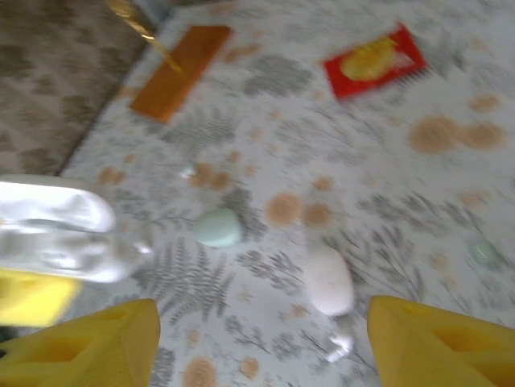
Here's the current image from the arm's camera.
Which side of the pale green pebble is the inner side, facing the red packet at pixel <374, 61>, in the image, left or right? right
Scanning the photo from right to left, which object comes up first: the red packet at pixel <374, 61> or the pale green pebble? the red packet
